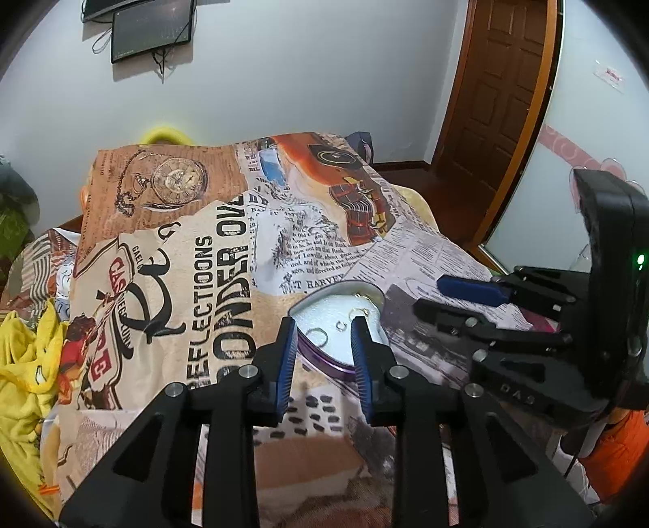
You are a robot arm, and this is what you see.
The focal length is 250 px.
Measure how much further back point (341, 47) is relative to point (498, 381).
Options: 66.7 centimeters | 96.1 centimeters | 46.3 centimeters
96.1 centimeters
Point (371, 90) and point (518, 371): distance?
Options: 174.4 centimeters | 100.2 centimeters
174.4 centimeters
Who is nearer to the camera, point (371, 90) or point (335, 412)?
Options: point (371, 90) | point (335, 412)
point (335, 412)
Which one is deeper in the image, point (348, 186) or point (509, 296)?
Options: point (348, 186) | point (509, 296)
point (348, 186)
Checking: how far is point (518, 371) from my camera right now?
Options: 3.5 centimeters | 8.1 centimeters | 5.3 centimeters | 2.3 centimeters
8.1 centimeters
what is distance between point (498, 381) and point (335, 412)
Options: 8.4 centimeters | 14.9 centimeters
14.9 centimeters
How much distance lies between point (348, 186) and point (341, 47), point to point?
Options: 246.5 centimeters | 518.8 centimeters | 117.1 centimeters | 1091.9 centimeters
117.1 centimeters
